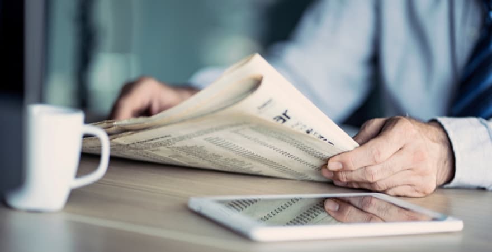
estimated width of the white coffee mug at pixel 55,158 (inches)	3.5
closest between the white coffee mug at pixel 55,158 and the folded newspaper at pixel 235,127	white coffee mug
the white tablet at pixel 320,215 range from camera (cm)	73.6
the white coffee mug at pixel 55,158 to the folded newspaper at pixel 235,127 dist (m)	0.194
